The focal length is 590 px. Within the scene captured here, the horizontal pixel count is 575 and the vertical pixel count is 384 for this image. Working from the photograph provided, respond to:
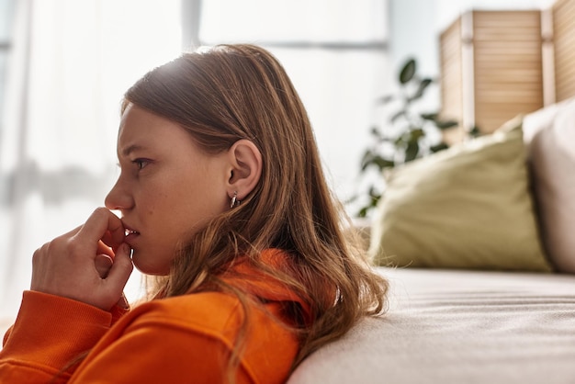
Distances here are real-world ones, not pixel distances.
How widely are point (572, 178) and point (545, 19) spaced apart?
150 centimetres

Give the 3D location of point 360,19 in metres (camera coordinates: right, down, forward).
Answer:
(0.40, -0.94, 3.20)

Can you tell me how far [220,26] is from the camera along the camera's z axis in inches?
125

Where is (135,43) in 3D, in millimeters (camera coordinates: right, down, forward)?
(-801, -782, 3094)

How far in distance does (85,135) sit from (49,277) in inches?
96.7

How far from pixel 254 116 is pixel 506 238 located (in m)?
0.94

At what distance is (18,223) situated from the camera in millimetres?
2990

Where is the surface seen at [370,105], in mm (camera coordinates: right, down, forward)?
(455, -475, 3213)

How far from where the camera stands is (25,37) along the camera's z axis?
3068 millimetres

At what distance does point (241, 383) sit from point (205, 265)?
192 mm

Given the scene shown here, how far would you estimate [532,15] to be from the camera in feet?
8.68

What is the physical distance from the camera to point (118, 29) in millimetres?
3094

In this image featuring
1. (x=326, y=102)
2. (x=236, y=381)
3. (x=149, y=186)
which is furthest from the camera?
(x=326, y=102)

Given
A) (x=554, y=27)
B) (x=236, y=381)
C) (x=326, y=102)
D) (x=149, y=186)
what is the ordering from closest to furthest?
(x=236, y=381) < (x=149, y=186) < (x=554, y=27) < (x=326, y=102)

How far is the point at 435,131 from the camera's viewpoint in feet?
10.6

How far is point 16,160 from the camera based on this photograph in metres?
3.03

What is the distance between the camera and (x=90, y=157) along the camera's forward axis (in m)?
3.08

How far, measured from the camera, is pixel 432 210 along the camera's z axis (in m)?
1.63

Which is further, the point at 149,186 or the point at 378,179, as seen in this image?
the point at 378,179

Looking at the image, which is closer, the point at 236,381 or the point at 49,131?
the point at 236,381

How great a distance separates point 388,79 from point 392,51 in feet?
0.53

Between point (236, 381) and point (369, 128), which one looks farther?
point (369, 128)

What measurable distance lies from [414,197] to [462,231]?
7.0 inches
